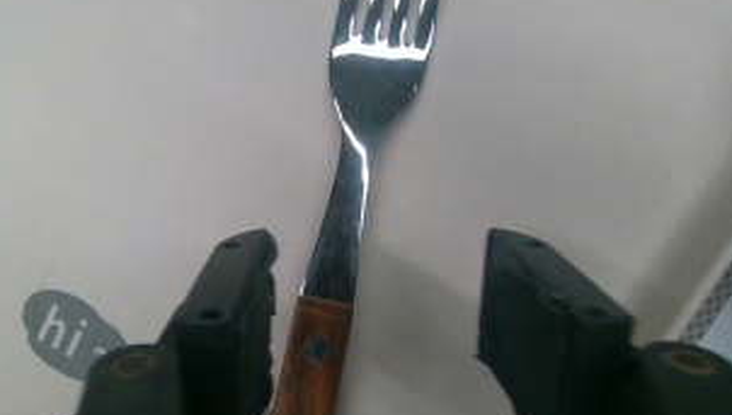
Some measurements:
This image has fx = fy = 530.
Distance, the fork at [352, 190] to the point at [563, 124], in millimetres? Around 54 millimetres.
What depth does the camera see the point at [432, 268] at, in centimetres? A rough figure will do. Estimated at 13 centimetres.
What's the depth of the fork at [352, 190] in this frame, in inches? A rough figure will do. That's 5 inches.
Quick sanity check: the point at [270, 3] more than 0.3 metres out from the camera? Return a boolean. False
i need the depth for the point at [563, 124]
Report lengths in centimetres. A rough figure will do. Maybe 13 centimetres.
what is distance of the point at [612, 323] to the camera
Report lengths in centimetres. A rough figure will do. I'd estimate 7 centimetres.
